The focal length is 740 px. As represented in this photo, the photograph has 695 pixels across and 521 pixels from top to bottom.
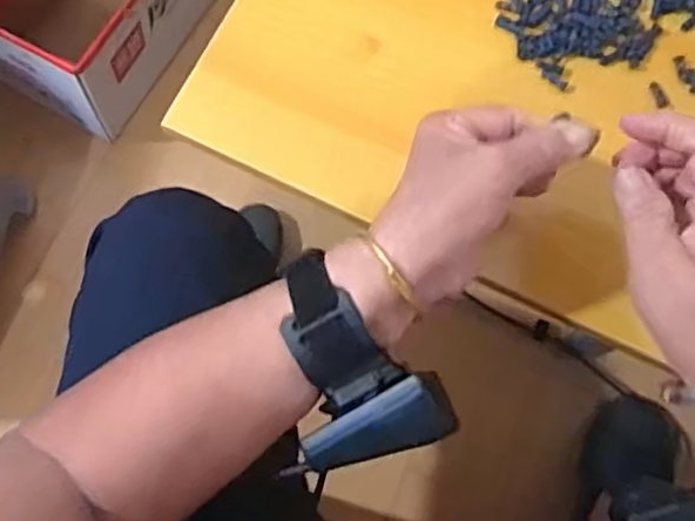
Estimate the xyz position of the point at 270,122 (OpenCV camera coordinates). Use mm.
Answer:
(-47, -84, 434)

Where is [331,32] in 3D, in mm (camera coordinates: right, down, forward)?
(-10, -144, 447)

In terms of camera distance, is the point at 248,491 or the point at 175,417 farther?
the point at 248,491

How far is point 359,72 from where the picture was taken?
44.7cm

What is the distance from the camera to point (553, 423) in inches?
34.11

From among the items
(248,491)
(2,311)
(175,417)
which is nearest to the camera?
(175,417)

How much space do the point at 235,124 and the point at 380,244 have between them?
14.2cm

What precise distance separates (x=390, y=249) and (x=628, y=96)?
0.211 meters

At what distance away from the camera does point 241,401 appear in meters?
0.337

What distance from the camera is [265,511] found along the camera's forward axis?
49.2 centimetres

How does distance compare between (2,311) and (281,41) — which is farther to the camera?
(2,311)

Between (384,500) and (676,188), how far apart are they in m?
0.564

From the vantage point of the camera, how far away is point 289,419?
35.9 centimetres

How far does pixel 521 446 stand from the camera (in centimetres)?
87.5

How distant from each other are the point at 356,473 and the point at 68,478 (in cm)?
55.3

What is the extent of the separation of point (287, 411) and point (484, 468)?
1.892ft

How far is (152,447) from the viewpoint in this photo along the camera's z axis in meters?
0.329

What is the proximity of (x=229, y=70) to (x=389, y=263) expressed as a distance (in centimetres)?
17.6

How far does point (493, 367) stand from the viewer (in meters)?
0.893

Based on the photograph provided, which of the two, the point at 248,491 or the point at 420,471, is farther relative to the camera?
the point at 420,471

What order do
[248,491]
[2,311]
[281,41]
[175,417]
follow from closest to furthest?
[175,417] → [281,41] → [248,491] → [2,311]

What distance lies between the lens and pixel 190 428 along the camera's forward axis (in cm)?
33.2

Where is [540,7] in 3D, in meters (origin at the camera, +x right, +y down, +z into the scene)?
(0.120, -0.160, 0.460)
